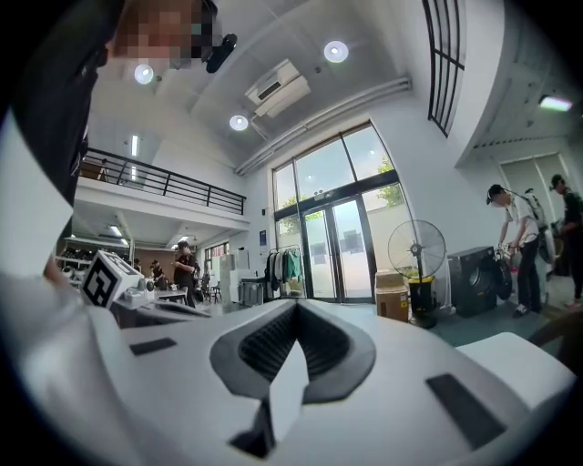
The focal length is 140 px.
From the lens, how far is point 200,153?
389.2 cm

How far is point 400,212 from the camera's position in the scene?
2516 millimetres

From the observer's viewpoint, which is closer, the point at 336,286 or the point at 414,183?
the point at 414,183

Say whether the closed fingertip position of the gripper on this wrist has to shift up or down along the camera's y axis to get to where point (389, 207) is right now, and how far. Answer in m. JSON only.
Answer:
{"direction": "up", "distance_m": 0.561}

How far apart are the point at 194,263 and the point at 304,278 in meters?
2.603

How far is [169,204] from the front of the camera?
8.967 ft

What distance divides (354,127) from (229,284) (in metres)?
6.367

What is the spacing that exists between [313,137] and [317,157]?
1.964 feet

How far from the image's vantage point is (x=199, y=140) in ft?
12.472

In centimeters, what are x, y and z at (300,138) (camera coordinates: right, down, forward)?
(13.2, -296.1, 391.4)

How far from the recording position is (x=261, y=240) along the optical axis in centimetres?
426.1

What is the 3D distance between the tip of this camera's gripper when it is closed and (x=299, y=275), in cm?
333.9

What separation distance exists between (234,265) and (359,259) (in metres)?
3.927

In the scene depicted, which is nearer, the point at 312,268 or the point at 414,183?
the point at 414,183

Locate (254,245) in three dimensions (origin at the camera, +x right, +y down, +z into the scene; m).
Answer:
(-1.372, 0.474, 4.424)

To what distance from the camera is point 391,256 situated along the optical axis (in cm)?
237.1

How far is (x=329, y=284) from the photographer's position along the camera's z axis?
3151 millimetres

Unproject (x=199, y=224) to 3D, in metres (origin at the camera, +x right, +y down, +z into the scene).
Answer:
(-2.830, -0.197, 3.562)

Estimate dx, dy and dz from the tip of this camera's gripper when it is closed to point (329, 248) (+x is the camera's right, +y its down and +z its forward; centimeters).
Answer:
(82.1, 38.6, 317.7)

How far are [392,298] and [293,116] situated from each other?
5828mm

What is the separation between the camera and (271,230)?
4215mm

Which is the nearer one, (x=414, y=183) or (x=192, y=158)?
(x=414, y=183)

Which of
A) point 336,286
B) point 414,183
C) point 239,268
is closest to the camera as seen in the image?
point 414,183

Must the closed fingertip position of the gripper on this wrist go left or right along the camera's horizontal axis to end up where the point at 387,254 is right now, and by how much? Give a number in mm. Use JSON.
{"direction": "right", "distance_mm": 1938}

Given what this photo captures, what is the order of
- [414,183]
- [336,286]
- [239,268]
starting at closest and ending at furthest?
[414,183] → [336,286] → [239,268]

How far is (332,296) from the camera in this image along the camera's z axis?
3047 mm

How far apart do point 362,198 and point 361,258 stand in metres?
1.390
